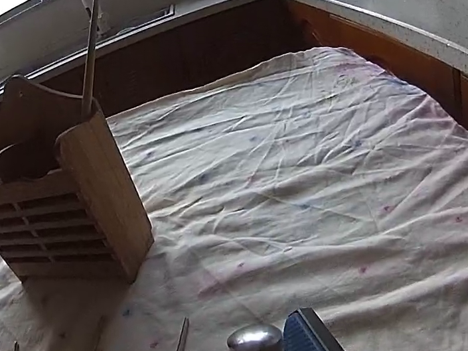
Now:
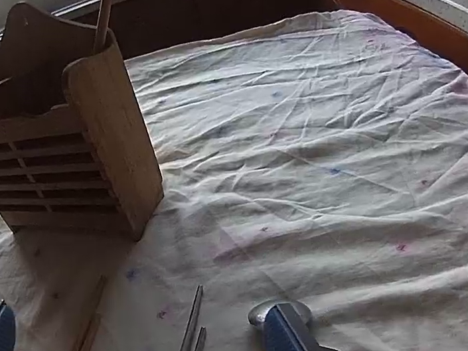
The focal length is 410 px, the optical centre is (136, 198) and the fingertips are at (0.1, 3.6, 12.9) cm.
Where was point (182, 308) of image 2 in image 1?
[171, 338]
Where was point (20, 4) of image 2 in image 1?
[13, 78]
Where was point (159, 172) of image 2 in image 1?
[148, 220]
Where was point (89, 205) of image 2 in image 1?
[87, 254]
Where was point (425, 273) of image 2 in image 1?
[385, 290]
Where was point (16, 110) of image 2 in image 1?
[17, 175]
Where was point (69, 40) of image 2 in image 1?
[59, 110]
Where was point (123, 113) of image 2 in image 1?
[111, 173]
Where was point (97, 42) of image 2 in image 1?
[83, 111]
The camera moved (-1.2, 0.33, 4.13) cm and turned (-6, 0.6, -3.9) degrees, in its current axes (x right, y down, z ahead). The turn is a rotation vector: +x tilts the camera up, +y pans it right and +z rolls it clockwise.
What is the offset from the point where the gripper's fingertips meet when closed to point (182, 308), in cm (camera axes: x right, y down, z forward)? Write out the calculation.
Match in image 1: (171, 338)
Lens distortion: small
Without the rotation = (171, 338) rotated by (6, -0.6, 3.9) degrees = (158, 293)
Shift in x = 158 - 182 = -24 px
Pixels from centre = 158 - 136 = 22 px
Depth = (focal length * move right - pixels from centre * move ahead) / shift = (410 * (-1.2) - 22 * 4.13) / (-24) = (-492 - 90.86) / (-24) = -582.86 / (-24) = 24.3 cm
Right of the camera ≈ 2.8 cm
Down from the camera ≈ 6.7 cm
From the fingertips = (right, down, depth) - fingertips = (2.8, 6.7, 24.3) - (0.1, 3.6, 12.9) = (2.7, 3.1, 11.4) cm
Between the fingers? no
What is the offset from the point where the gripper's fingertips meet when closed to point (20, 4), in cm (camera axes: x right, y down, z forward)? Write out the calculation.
Match in image 1: (13, 78)
Lens distortion: too large to triangulate
Depth ≈ 28.7 cm
Right of the camera ≈ -9.1 cm
Down from the camera ≈ -15.3 cm
From the fingertips = (right, down, depth) - fingertips = (-9.1, -15.3, 28.7) - (0.1, 3.6, 12.9) = (-9.2, -18.9, 15.8) cm
Between the fingers? no
